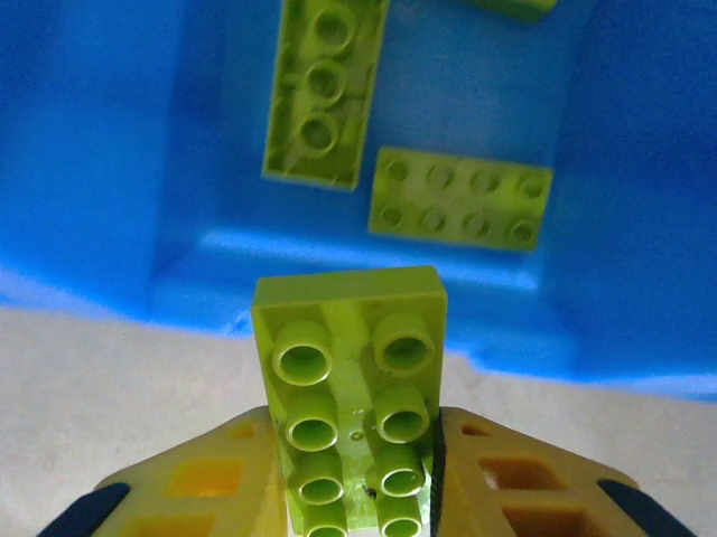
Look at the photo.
farther from camera: the point at <213, 77> or the point at <676, 212>? point at <213, 77>
For this image, is the camera closer to the point at <300, 335> or not, when compared with the point at <342, 266>? Answer yes or no. yes
whether the point at <212, 461> is farther from the viewer than the point at <364, 47>
Answer yes or no. no
the point at <263, 225> further than 7 centimetres from cam
Answer yes or no. yes
how far is the point at <213, 77> from the point at <212, 461> in real life
I need it in cm. 13.3
Tell me the distance between the point at <676, 212> and the point at <263, 225>. I need it in cm. 13.3
